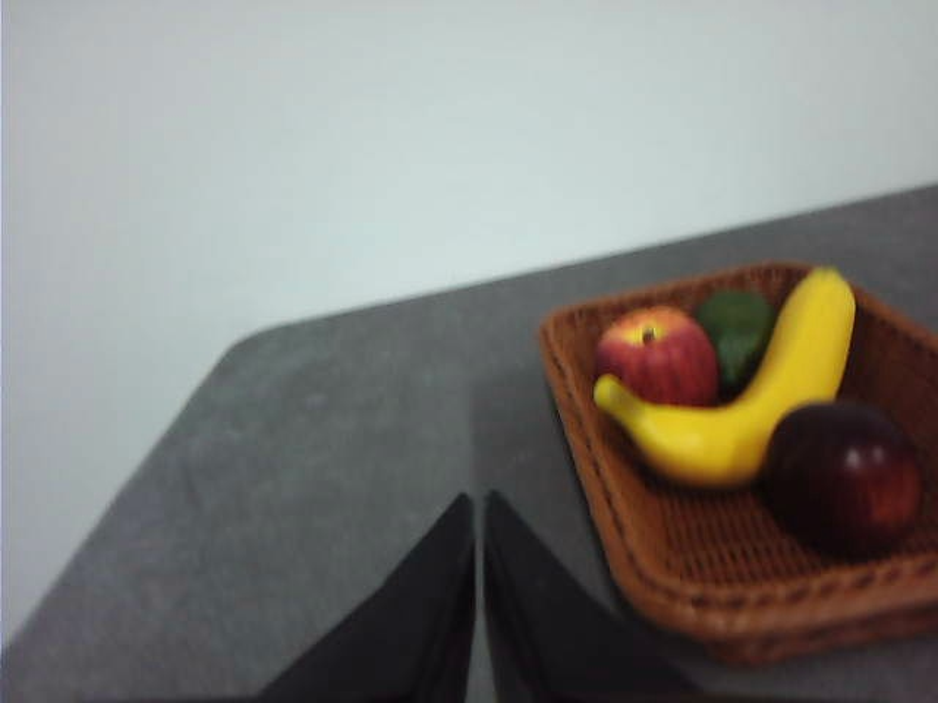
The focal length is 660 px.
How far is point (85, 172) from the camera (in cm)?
67.4
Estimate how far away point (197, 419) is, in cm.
58.4
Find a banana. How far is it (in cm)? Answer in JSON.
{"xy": [748, 397], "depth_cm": 34.5}
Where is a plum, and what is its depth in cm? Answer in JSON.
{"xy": [843, 475], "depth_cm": 27.0}
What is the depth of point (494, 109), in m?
0.673
